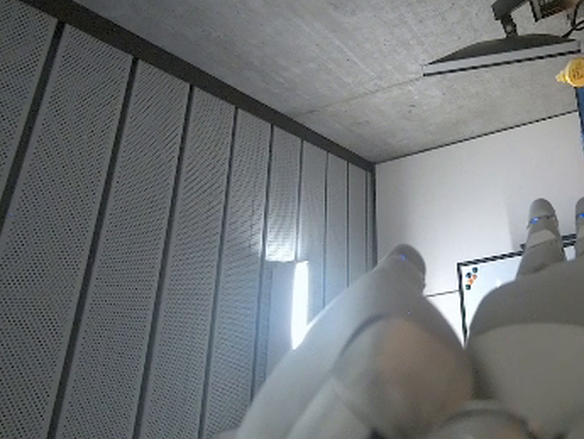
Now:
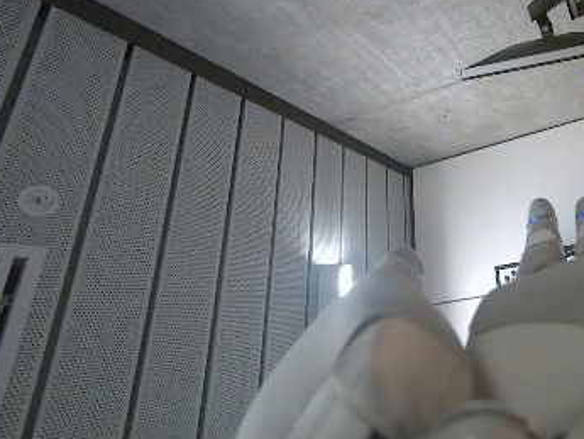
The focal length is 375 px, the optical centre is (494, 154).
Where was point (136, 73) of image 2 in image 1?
[66, 55]
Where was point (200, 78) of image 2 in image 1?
[142, 63]
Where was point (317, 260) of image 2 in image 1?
[271, 256]
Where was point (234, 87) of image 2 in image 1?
[181, 73]
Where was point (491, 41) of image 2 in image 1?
[457, 38]
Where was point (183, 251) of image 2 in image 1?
[120, 247]
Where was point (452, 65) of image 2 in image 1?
[417, 60]
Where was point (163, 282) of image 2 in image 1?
[96, 280]
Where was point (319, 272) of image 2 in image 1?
[272, 268]
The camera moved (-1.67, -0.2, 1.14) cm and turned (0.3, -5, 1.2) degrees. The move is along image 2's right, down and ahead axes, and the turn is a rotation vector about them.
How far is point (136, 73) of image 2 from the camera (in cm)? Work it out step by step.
Match in image 1: (66, 55)
Lens distortion: small, but non-square pixels can throw off triangulation
Depth ≈ 124.3 cm
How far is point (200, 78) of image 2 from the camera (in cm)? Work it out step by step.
Match in image 1: (142, 63)
Lens distortion: small, but non-square pixels can throw off triangulation
Depth ≈ 144.2 cm
